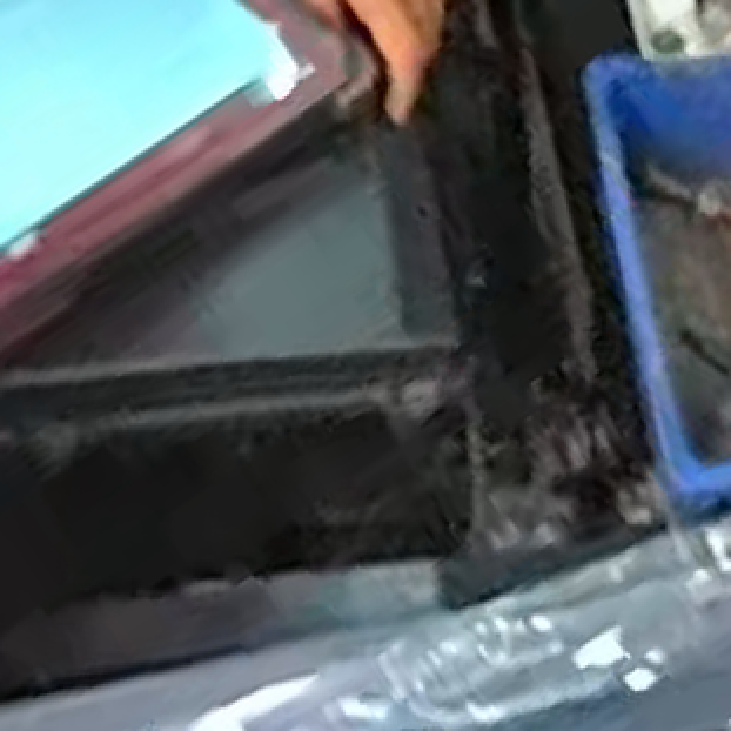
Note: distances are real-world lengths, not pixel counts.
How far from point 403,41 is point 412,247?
10.3 centimetres

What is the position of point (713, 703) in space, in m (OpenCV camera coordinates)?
(0.123, 0.119, 0.642)

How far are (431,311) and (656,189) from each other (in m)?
0.127

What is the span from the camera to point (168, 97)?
2.891ft

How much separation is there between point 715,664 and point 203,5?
427 mm

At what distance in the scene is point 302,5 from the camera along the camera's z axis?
90.6 centimetres

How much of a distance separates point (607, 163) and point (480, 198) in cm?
22.2

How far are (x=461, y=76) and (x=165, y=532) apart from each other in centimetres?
36.2

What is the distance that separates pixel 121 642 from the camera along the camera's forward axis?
2.705 ft

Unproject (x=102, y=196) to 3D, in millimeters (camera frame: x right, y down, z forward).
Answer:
(-124, -80, 864)

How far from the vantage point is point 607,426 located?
981mm

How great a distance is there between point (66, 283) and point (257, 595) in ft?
0.560

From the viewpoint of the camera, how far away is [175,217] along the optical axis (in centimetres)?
87.5

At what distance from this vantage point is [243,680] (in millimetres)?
730

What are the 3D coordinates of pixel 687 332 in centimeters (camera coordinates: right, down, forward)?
(15.7, -1.6, 87.9)

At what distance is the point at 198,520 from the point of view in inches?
33.98

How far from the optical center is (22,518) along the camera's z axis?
2.683 feet

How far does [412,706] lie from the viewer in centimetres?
67.6
